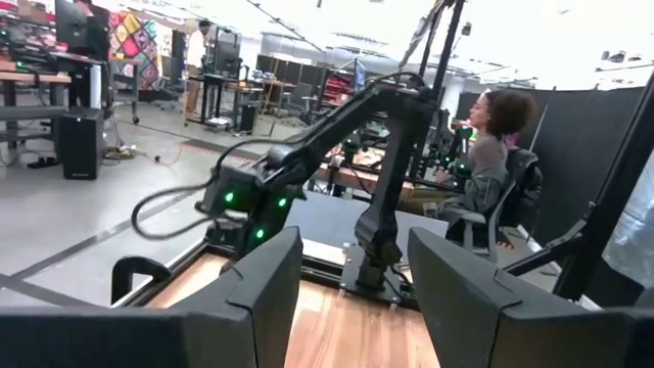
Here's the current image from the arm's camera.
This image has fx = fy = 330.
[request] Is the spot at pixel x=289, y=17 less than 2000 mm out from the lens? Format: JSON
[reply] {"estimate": false}
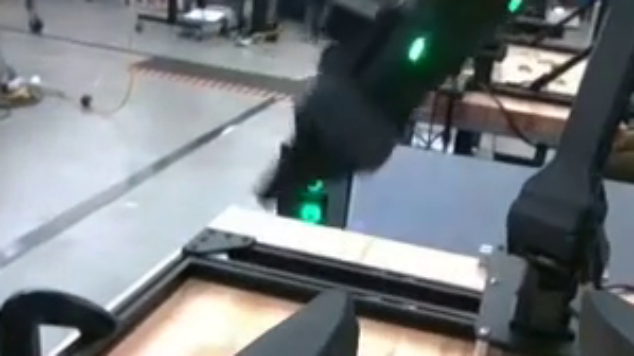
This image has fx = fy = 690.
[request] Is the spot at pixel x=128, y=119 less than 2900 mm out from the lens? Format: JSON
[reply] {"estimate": false}
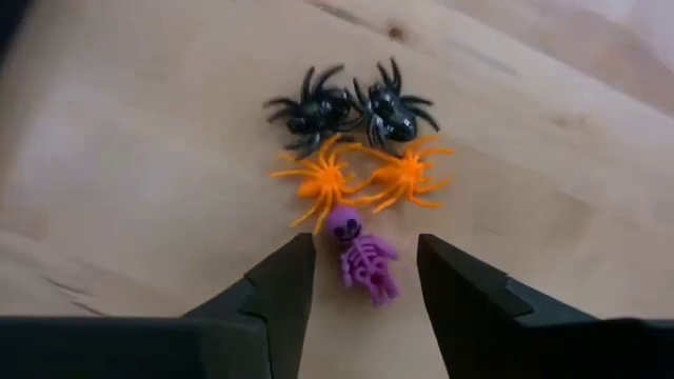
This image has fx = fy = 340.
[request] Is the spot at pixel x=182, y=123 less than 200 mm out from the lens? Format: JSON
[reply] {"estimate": true}
